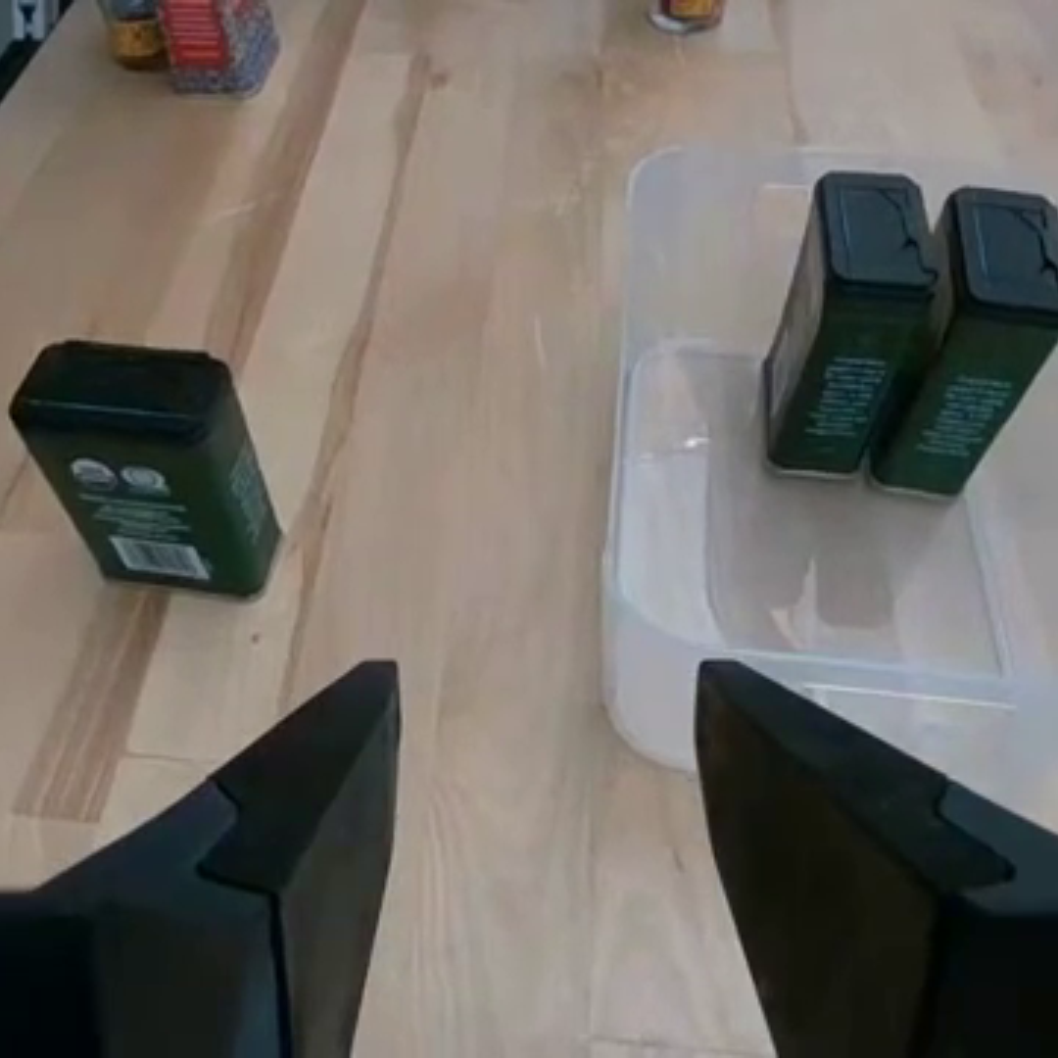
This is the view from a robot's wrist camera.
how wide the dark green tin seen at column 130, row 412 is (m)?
0.059

